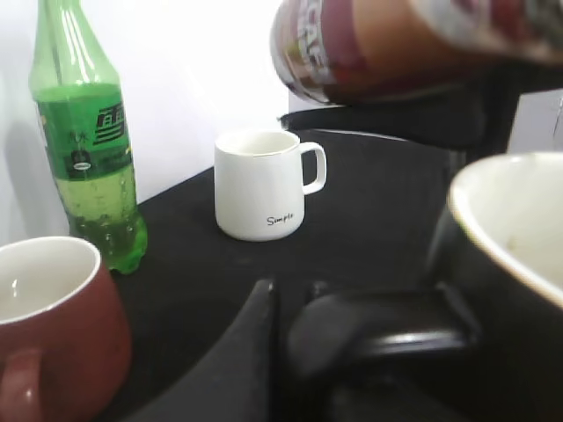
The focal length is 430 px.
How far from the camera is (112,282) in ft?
0.800

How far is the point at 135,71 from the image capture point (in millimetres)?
444

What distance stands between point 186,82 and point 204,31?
0.065m

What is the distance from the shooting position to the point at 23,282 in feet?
0.848

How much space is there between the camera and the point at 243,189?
384 millimetres

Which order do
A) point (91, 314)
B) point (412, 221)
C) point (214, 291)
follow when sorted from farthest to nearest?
point (412, 221), point (214, 291), point (91, 314)

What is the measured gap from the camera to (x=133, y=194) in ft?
1.160

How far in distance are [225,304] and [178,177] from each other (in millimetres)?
251

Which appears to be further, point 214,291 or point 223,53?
point 223,53

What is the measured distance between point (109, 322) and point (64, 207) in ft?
0.466

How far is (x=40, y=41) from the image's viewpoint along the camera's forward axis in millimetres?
293

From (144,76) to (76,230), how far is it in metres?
0.193

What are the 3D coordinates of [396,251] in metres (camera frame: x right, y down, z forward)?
(0.100, 0.048, 0.379)

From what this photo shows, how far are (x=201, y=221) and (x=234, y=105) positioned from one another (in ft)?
0.725

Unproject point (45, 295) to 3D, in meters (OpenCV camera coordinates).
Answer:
(-0.142, 0.060, 0.263)

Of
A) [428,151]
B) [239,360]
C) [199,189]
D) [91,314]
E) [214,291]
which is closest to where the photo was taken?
[239,360]

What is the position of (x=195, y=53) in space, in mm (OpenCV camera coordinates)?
(-101, -169, 512)

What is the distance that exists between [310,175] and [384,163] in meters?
0.101

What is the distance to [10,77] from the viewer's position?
1.145 feet

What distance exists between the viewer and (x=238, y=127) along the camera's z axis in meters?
0.618

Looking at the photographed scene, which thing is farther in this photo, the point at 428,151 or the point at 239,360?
the point at 428,151

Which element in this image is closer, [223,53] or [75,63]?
[75,63]

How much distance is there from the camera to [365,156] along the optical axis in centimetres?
58.8
